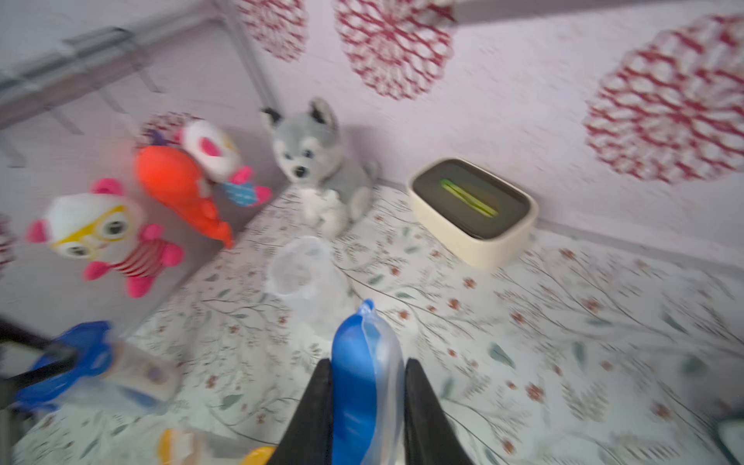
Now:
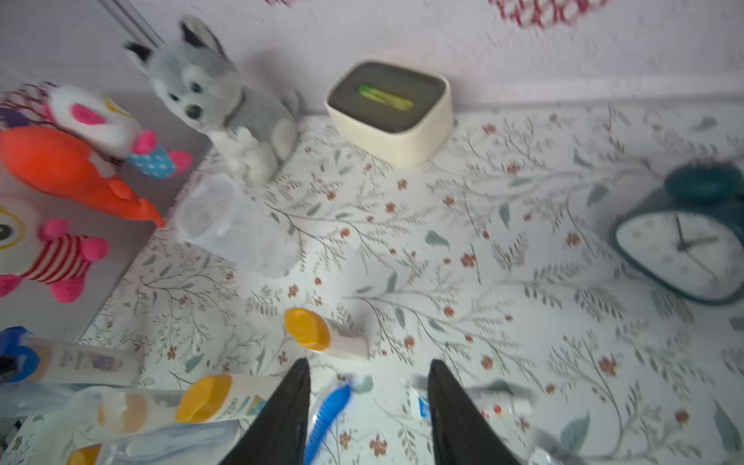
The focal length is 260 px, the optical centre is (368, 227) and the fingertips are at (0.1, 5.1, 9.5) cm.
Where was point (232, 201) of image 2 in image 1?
[322, 267]
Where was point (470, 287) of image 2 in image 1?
[535, 426]
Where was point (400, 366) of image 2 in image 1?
out of view
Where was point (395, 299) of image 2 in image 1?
[448, 409]
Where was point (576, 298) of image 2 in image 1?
out of view
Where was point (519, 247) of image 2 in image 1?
[596, 398]
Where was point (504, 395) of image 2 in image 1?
out of view
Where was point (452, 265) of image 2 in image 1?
[516, 392]
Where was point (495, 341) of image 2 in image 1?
out of view
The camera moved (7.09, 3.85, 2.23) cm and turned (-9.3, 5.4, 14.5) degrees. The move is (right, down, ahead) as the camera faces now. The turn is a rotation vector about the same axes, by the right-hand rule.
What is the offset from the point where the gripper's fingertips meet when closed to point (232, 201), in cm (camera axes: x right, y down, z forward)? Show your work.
In image 1: (322, 267)
Lens distortion: small
Corrected for the turn = (322, 267) rotated by (9.3, -5.4, -14.5) degrees = (304, 239)
Shift in x = 304 − 232 = 72 px
Pixels from centre = 304 − 368 = -64 px
Depth = (focal length × move right − pixels from centre × move ahead) ÷ shift = (260 × 7.09 − (-64) × 2.23) ÷ 72 = (1843.4 − (-142.72)) ÷ 72 = 1986.12 ÷ 72 = 27.6 cm
Right of the camera ≈ -14.5 cm
Down from the camera ≈ -2.6 cm
From the fingertips = (right, down, depth) − fingertips = (-14.5, -2.6, 27.6) − (0.1, 5.1, 9.5) = (-14.6, -7.7, 18.1) cm
Would the fingertips close on that exact spot? no
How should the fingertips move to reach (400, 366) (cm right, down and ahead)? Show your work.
In image 1: out of view, so can't triangulate
Depth by eye ≈ 28.0 cm
Right of the camera ≈ 3.5 cm
Down from the camera ≈ 13.9 cm
From the fingertips = (right, down, depth) − fingertips = (3.5, 13.9, 28.0) − (0.1, 5.1, 9.5) = (3.4, 8.8, 18.5) cm
Would the fingertips close on that exact spot? no
